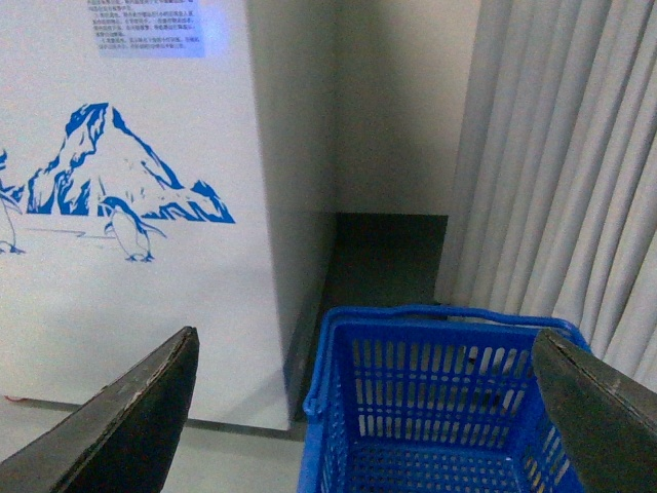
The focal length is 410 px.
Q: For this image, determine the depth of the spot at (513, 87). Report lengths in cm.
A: 55.7
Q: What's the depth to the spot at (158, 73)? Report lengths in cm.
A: 35.1
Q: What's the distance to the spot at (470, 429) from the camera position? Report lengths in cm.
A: 61.8
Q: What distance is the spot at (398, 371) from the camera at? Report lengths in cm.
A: 58.1
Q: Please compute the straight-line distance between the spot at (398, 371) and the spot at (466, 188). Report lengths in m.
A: 0.340
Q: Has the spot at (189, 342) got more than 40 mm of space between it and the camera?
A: Yes
